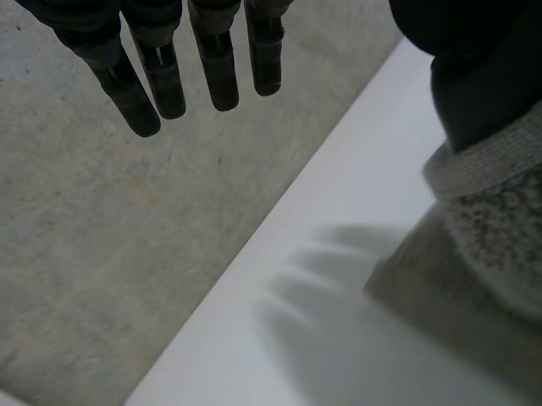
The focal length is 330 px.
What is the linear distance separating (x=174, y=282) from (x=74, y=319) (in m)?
0.12

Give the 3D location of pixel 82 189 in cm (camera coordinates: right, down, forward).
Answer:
(-22.9, -2.0, 40.0)

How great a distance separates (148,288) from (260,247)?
0.514 feet

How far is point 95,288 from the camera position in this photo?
401 millimetres

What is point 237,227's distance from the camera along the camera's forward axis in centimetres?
45.9

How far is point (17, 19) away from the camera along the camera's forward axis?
0.38m

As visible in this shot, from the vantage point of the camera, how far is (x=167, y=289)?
42.8 centimetres

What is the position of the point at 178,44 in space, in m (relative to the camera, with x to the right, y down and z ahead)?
(-0.125, -0.216, 0.442)

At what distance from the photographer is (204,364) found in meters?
0.28

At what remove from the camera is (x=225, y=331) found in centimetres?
29.9

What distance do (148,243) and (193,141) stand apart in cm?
14.5

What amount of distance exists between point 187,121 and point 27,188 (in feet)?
0.67

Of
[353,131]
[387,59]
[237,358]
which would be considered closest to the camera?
[237,358]

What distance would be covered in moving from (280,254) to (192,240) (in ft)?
0.54

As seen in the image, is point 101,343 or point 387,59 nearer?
point 101,343

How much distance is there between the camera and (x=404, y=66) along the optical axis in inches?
17.26

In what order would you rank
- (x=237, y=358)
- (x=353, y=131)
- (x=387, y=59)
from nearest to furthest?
(x=237, y=358) < (x=353, y=131) < (x=387, y=59)

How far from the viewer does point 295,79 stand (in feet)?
1.63

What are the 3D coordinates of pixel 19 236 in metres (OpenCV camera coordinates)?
(-0.289, 0.035, 0.377)

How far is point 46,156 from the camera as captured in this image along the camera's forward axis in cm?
38.8

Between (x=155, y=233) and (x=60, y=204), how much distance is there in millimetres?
114

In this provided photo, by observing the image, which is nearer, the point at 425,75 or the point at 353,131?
the point at 425,75

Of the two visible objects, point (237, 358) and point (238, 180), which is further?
point (238, 180)
